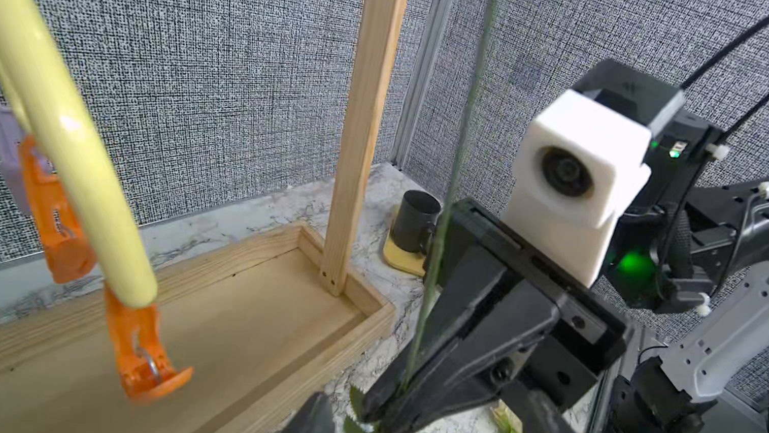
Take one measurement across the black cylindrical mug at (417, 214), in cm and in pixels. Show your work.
Physical size ≈ 12.0 cm
Edge pixels: (406, 251), (424, 192)
Size in pixels = √((424 − 406)² + (251 − 192)²) = 62 px
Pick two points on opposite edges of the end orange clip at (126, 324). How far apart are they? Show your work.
Physical size ≈ 4.8 cm
Edge pixels: (105, 287), (167, 394)
Size in pixels = √((167 − 105)² + (394 − 287)²) = 124 px
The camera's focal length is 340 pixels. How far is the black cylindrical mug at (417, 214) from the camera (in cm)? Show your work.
Distance from the camera = focal length × physical size ÷ size in pixels = 340 × 12.0 ÷ 62 = 65.8 cm
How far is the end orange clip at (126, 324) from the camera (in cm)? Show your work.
Distance from the camera = focal length × physical size ÷ size in pixels = 340 × 4.8 ÷ 124 = 13.2 cm
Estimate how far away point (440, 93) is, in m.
0.920
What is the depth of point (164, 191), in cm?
58.5
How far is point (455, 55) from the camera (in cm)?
87.0
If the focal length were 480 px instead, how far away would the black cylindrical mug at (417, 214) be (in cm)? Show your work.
Distance from the camera = focal length × physical size ÷ size in pixels = 480 × 12.0 ÷ 62 = 92.9 cm
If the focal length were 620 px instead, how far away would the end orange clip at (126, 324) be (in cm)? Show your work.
Distance from the camera = focal length × physical size ÷ size in pixels = 620 × 4.8 ÷ 124 = 24.0 cm
